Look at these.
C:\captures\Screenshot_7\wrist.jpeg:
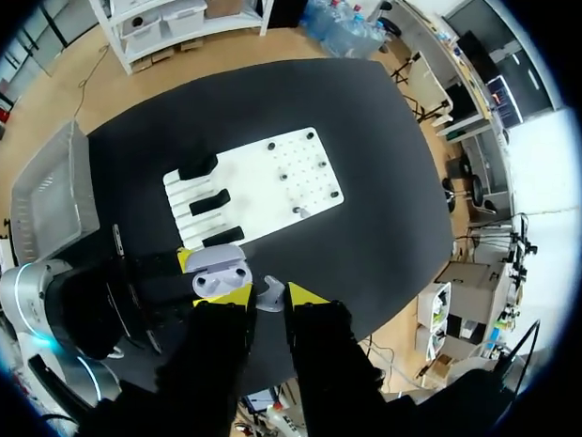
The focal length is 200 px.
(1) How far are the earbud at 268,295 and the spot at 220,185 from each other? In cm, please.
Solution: Roughly 25.4cm.
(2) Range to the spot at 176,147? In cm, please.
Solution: Depth: 29.6cm.
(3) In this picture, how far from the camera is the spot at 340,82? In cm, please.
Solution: Looks like 39.1cm.
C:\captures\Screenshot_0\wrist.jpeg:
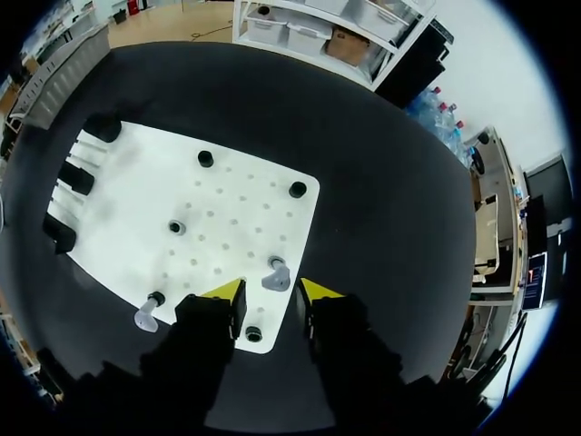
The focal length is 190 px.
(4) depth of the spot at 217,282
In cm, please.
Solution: 13.4cm.
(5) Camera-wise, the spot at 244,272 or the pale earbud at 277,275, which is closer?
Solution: The pale earbud at 277,275 is closest.
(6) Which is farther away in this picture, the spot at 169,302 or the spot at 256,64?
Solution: The spot at 256,64 is more distant.
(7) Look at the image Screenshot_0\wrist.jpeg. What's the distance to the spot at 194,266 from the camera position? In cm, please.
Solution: About 13.3cm.
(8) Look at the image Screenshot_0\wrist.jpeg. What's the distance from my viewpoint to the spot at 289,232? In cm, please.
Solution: Maybe 15.2cm.
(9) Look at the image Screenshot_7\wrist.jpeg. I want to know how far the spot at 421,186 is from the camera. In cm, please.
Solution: 44.4cm or so.
